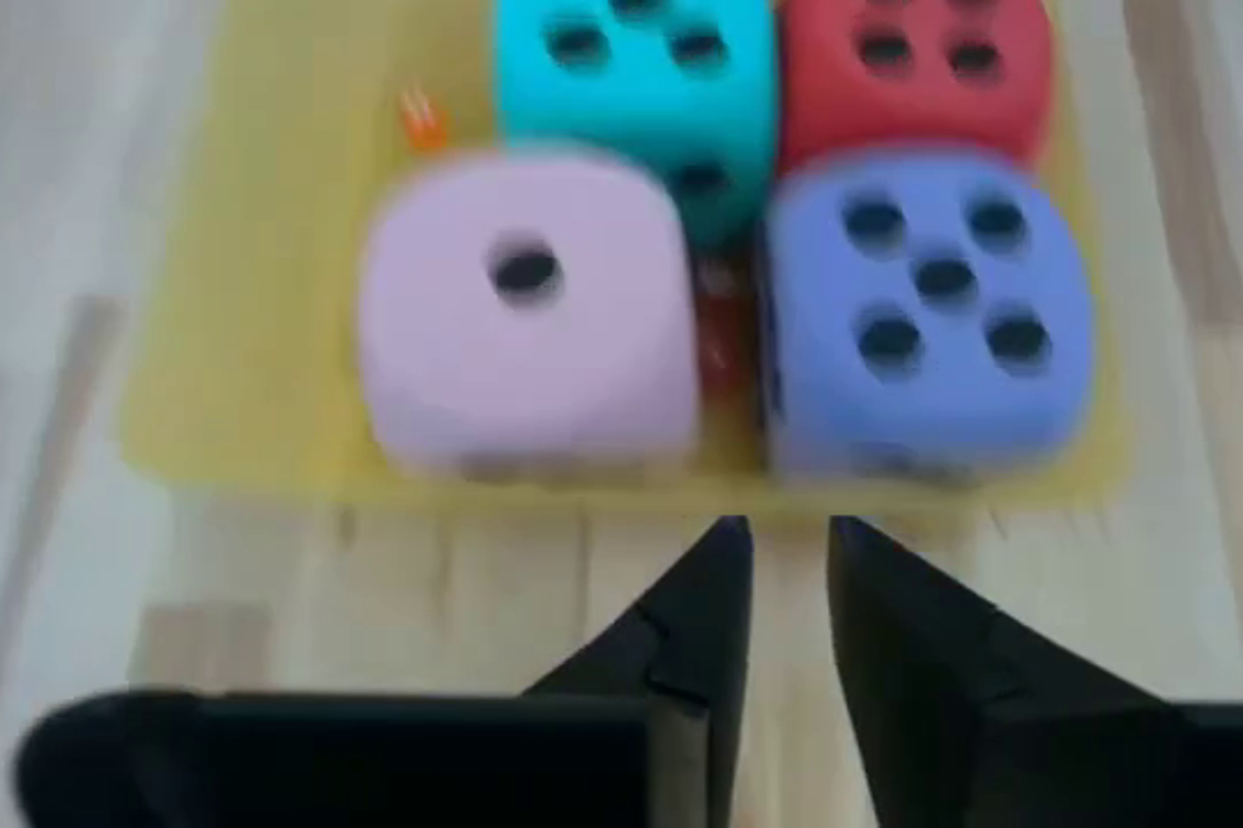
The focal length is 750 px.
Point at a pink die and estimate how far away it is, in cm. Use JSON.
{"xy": [525, 295], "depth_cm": 17.8}
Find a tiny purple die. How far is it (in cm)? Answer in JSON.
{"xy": [931, 295], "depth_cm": 18.6}
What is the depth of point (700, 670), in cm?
6.2
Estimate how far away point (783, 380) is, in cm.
19.3
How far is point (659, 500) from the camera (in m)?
0.246
